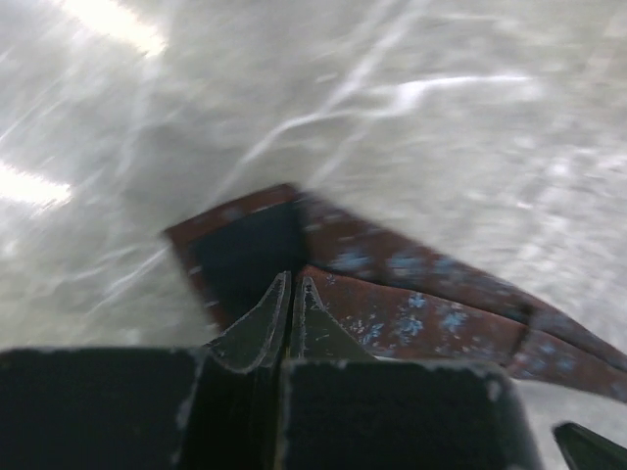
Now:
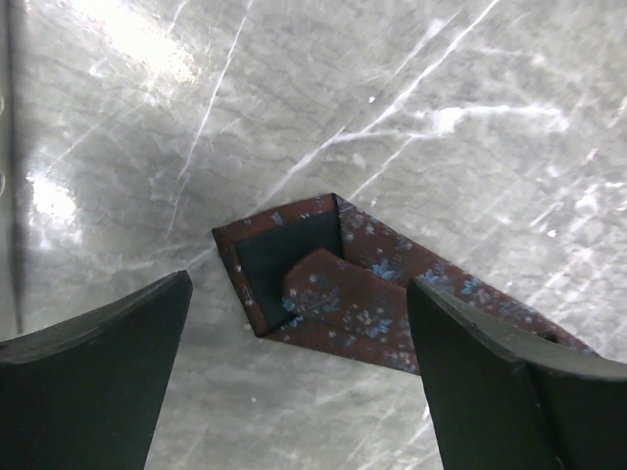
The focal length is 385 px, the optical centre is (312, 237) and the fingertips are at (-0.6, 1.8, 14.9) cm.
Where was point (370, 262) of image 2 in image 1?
[336, 252]
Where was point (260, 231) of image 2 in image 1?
[214, 228]
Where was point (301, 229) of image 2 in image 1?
[258, 223]
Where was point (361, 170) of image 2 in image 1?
[321, 155]
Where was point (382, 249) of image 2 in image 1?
[347, 237]
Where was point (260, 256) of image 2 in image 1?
[218, 252]
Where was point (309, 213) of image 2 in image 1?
[262, 207]
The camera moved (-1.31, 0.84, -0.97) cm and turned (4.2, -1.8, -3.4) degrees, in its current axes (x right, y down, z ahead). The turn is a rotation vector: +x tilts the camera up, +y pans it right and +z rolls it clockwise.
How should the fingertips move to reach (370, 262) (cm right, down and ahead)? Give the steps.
In image 1: (336, 252)
Lens distortion: small
Corrected for the turn = (336, 252) rotated by (-4.2, 1.8, 3.4) degrees = (347, 282)
Disparity in x = 347 - 370 = -23 px
Pixels from centre = 347 - 312 = 35 px
Depth = (focal length × move right - pixels from centre × move ahead) / disparity = (385 × (-1.31) - 35 × (-0.97)) / (-23) = (-504.35 - (-33.95)) / (-23) = -470.4 / (-23) = 20.5 cm
Right of the camera = (x - centre x) × depth / focal length = (370 - 312) × 20.5 / 385 = 3.1 cm
Down from the camera = (y - centre y) × depth / focal length = (262 - 237) × 20.5 / 385 = 1.3 cm
From the fingertips = (right, down, depth) - fingertips = (3.1, 1.3, 20.5) - (-0.6, 1.8, 14.9) = (3.7, -0.5, 5.6) cm
Would the fingertips close on that exact spot? no
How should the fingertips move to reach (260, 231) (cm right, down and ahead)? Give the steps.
In image 1: (214, 228)
Lens distortion: small
Corrected for the turn = (214, 228) rotated by (-4.2, 1.8, 3.4) degrees = (227, 251)
Disparity in x = 227 - 260 = -33 px
Pixels from centre = 227 - 312 = -85 px
Depth = (focal length × move right - pixels from centre × move ahead) / disparity = (385 × (-1.31) - (-85) × (-0.97)) / (-33) = (-504.35 - 82.45) / (-33) = -586.8 / (-33) = 17.8 cm
Right of the camera = (x - centre x) × depth / focal length = (260 - 312) × 17.8 / 385 = -2.4 cm
Down from the camera = (y - centre y) × depth / focal length = (231 - 237) × 17.8 / 385 = -0.3 cm
From the fingertips = (right, down, depth) - fingertips = (-2.4, -0.3, 17.8) - (-0.6, 1.8, 14.9) = (-1.8, -2.1, 2.9) cm
Would the fingertips close on that exact spot? no
